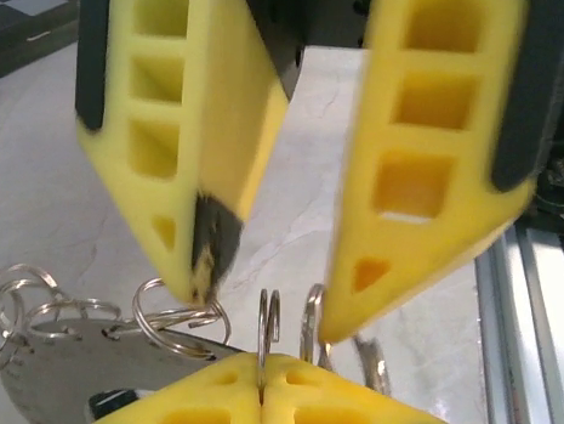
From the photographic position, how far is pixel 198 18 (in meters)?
0.075

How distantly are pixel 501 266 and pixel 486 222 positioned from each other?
0.912 ft

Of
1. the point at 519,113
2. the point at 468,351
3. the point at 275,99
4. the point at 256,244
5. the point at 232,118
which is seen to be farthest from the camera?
the point at 256,244

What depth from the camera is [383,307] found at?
0.244ft

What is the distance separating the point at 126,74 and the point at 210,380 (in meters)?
0.054

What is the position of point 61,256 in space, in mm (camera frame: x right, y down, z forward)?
(-135, 27, 284)

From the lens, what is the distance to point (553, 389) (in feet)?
0.859

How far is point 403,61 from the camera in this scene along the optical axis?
0.067m

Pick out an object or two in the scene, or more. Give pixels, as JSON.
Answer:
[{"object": "keyring", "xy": [61, 376]}]

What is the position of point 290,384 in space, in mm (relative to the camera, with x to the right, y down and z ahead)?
(1, 28, 78)

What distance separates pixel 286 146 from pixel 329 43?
0.247 m

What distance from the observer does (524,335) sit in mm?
283

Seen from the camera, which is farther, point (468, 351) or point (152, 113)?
point (468, 351)

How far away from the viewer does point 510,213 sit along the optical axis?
0.067m

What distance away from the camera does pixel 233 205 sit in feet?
0.315

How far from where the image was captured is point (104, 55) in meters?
0.081

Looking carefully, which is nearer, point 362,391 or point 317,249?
point 362,391

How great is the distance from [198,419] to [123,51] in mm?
61
